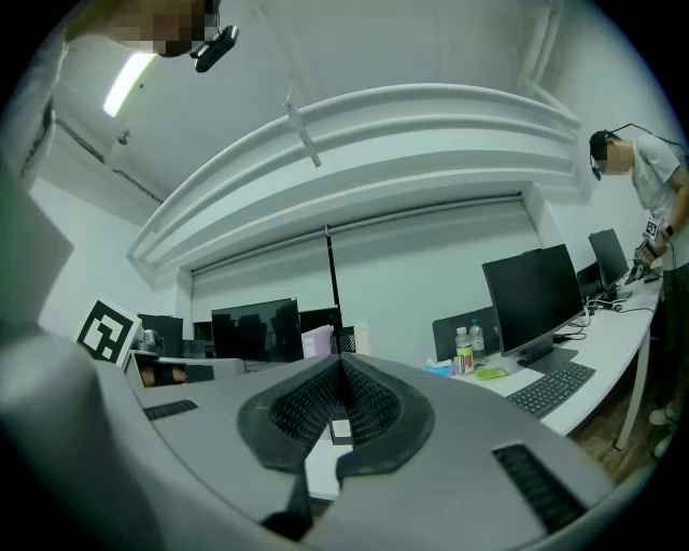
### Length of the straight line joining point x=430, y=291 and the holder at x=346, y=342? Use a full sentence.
Point x=430, y=291 and the holder at x=346, y=342 sit about 689 mm from each other.

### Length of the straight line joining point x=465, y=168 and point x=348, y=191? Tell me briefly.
Point x=465, y=168 and point x=348, y=191 sit about 928 mm from each other.

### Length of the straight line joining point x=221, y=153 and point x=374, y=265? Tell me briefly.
Point x=221, y=153 and point x=374, y=265 sit about 1198 mm from each other.

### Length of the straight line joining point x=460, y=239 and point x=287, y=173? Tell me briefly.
Point x=460, y=239 and point x=287, y=173 sit about 1298 mm from each other.

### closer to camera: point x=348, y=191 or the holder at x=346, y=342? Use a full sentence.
Of the two, point x=348, y=191 and the holder at x=346, y=342, the one nearest the camera is the holder at x=346, y=342.

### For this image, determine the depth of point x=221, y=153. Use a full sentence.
Judging by eye, point x=221, y=153 is 677 mm from the camera.

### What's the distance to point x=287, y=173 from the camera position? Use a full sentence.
From the viewpoint of this photo, point x=287, y=173 is 996 mm away.

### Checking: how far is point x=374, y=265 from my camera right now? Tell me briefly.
Along the camera's viewing axis, point x=374, y=265 is 1106 mm out.

